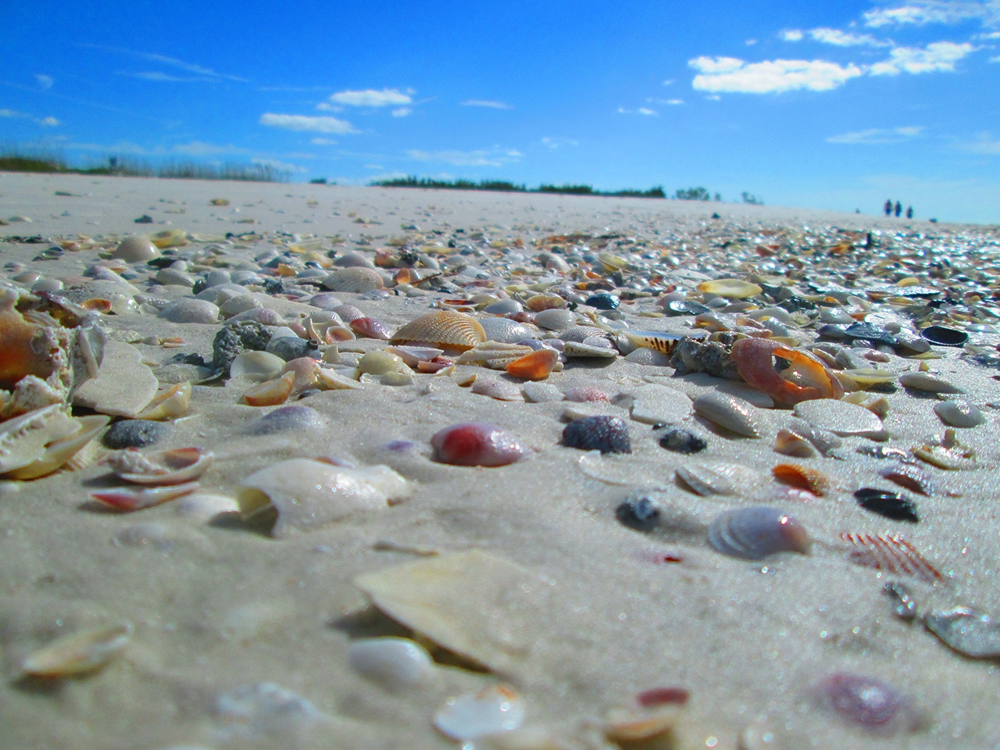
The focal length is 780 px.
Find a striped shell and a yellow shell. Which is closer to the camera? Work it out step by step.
Striped shell: pixel (757, 533), depth ≈ 19.0 cm
Yellow shell: pixel (442, 330), depth ≈ 34.6 cm
Depths: 19.0 < 34.6
Closer: striped shell
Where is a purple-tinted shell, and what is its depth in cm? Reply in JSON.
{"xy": [477, 445], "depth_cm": 22.0}
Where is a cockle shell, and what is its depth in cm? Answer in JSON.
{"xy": [315, 494], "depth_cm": 18.5}
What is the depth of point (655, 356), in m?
0.354
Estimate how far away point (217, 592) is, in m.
0.157
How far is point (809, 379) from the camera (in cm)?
30.8
